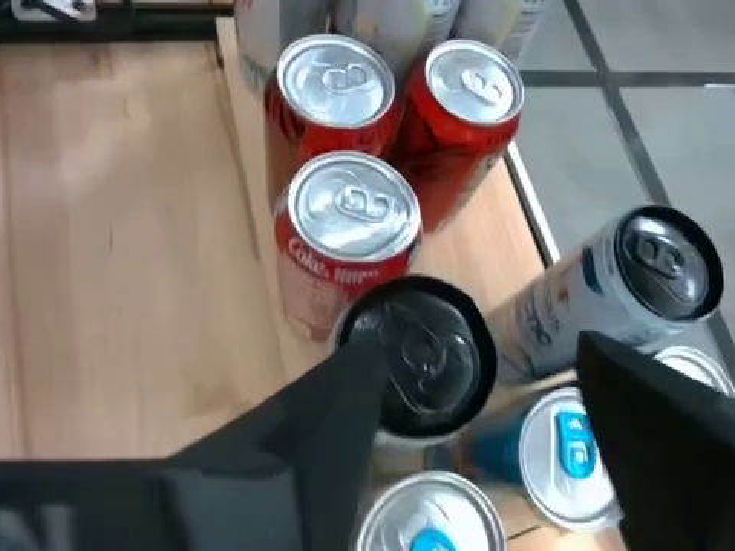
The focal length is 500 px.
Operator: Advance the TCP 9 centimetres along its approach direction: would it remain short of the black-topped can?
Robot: no
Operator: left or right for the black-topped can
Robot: left
